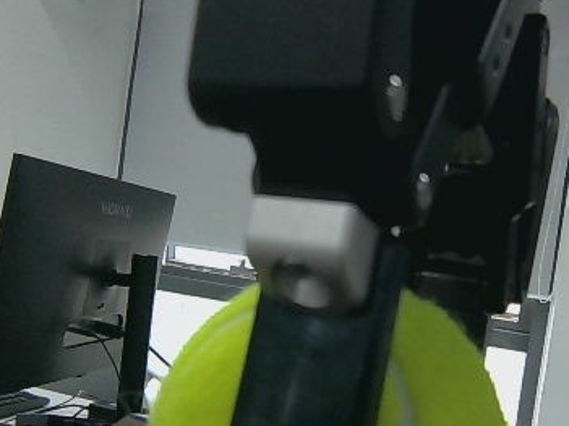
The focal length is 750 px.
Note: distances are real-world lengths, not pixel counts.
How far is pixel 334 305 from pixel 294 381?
1.4 centimetres

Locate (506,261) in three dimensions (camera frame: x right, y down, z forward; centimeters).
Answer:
(6.1, 1.3, 20.3)

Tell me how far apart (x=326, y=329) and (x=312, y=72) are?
0.040 metres

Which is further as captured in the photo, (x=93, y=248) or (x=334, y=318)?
(x=93, y=248)

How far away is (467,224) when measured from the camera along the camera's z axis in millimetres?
198

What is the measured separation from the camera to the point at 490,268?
0.204 metres

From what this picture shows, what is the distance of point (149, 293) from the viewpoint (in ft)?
4.010

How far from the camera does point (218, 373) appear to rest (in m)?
0.128

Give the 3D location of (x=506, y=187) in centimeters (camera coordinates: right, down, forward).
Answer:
(5.7, -0.7, 19.0)

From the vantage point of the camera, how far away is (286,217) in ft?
0.360

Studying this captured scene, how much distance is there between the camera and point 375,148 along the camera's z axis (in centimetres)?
10.4

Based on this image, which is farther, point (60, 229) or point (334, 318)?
point (60, 229)

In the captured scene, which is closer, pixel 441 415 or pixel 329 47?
pixel 329 47

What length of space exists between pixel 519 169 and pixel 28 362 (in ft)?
3.278

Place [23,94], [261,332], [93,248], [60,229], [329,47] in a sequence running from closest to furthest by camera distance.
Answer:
[329,47]
[261,332]
[60,229]
[93,248]
[23,94]

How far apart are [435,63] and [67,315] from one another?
43.16 inches

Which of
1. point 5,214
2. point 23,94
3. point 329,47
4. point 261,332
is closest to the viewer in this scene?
point 329,47

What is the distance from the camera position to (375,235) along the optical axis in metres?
0.114

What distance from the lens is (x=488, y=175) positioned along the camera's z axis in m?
0.188

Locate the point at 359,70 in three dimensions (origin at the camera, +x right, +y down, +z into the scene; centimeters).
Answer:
(0.9, -1.8, 9.7)

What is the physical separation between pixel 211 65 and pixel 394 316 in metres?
0.047

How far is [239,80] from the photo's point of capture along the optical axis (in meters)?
0.101

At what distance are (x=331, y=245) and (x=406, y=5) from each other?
0.112ft
